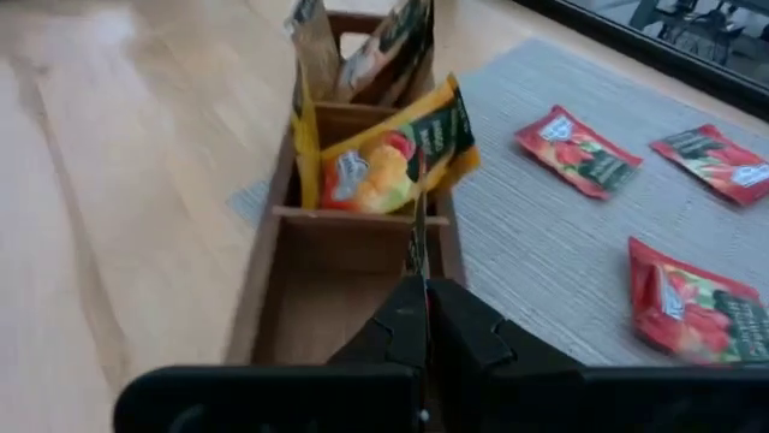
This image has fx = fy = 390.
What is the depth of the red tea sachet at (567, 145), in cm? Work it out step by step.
True size ≈ 7.4 cm
Endpoints: (532, 123), (624, 183)
Apparent size = √((624 − 532)² + (183 − 123)²) = 110 px
Distance = focal length × true size ÷ apparent size = 390 × 7.4 ÷ 110 = 26.2 cm
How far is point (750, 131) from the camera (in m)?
0.322
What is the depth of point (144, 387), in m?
0.035
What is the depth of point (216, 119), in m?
0.268
